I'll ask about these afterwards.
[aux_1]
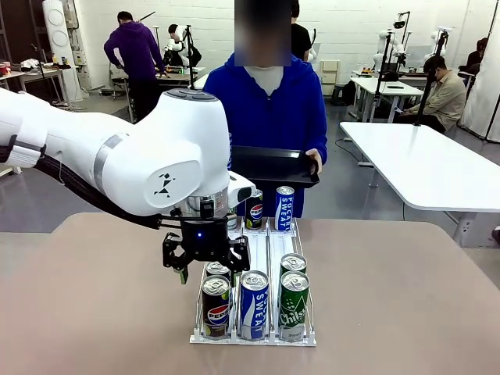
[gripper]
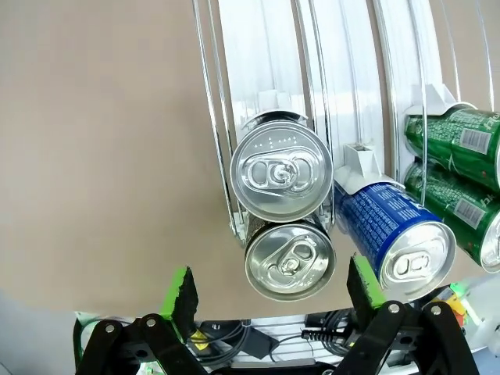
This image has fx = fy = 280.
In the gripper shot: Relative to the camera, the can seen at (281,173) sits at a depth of 5.5 inches.
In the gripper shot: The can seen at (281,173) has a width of 2.0 inches.
